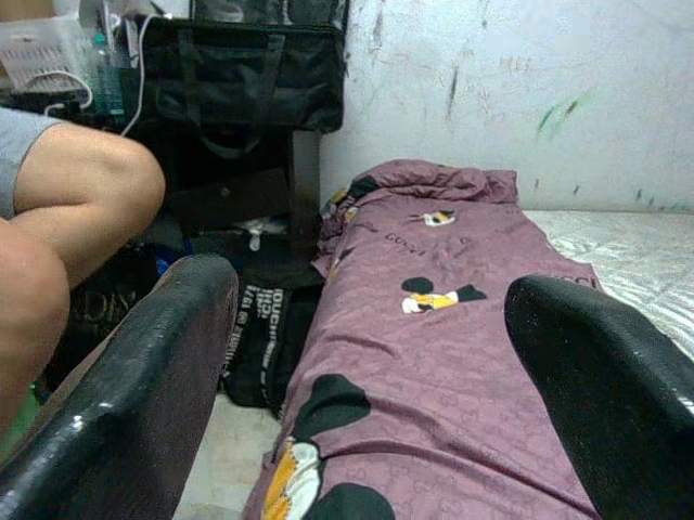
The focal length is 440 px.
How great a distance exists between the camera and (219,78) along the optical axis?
92.1cm

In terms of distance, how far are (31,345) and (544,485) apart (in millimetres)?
489

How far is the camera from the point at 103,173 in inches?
23.60

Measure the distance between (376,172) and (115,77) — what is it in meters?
0.737

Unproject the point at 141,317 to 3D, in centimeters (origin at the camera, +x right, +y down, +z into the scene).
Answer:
(-3.3, 0.9, 6.8)

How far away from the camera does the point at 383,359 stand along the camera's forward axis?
1.669 ft

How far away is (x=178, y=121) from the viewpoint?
0.939m

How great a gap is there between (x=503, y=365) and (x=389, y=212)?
0.695 m

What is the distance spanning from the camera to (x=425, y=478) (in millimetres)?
337

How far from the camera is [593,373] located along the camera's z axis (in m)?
0.071

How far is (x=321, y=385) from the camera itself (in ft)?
1.572

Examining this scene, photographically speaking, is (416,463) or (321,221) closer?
(416,463)

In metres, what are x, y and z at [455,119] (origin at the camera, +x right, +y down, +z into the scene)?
(0.311, -0.416, 1.313)

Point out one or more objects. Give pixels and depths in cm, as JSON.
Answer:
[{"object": "black holdall", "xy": [244, 70], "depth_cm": 91.4}]

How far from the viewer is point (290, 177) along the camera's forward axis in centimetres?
102.6

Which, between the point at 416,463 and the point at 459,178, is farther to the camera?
the point at 459,178

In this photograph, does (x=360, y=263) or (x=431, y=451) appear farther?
(x=360, y=263)

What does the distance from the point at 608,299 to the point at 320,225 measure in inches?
50.86
